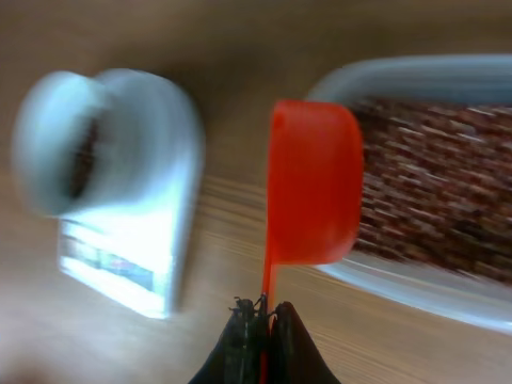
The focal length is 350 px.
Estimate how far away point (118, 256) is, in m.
0.34
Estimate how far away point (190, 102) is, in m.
0.33
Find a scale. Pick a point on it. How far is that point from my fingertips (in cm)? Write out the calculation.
Where the fingertips would meet: pixel (270, 318), depth: about 9.5 cm
Scale: pixel (126, 222), depth: about 32.8 cm
Forward = object depth - fingertip depth = 32.8 - 9.5 = 23.3 cm
Right of the fingertips: about -13.7 cm
Down from the fingertips: about -0.5 cm
Total distance = sqrt(forward^2 + right^2 + down^2) = sqrt(23.3^2 + (-13.7)^2 + (-0.5)^2) = 27.0 cm
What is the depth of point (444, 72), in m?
0.16
